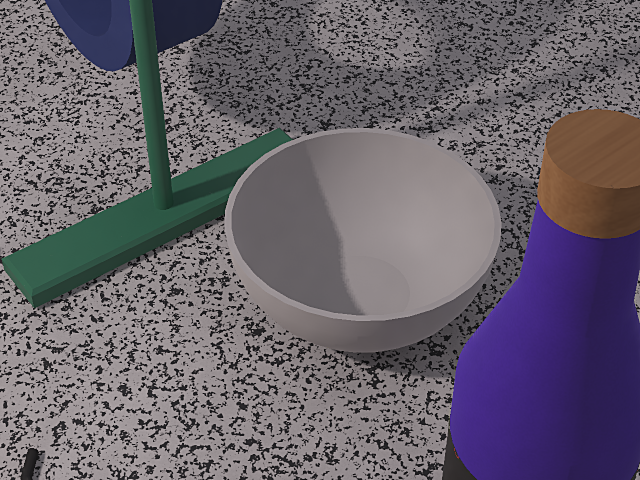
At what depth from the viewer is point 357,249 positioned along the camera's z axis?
608mm

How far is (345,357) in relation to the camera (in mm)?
566

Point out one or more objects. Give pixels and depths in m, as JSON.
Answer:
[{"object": "bowl", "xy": [362, 237], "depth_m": 0.611}]

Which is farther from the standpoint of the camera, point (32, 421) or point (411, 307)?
point (411, 307)

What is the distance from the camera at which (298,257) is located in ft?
1.97

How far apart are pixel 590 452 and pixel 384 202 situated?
0.876 feet

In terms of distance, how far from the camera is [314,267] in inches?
23.60

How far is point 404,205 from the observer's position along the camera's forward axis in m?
0.61

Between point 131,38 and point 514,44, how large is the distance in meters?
0.26

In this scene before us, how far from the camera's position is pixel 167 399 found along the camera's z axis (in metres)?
0.55

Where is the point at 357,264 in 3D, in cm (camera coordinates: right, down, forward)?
(1.8, 1.2, 60.1)

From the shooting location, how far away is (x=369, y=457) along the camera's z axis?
0.53 meters

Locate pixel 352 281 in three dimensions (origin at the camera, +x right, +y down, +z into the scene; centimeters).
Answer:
(1.5, 1.9, 59.4)

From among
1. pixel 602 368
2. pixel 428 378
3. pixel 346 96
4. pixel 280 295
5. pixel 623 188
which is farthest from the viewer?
pixel 346 96

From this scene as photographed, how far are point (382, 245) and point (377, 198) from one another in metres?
0.02

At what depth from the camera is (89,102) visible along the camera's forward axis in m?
0.69

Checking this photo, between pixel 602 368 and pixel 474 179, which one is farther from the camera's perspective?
pixel 474 179

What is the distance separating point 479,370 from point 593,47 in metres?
0.41
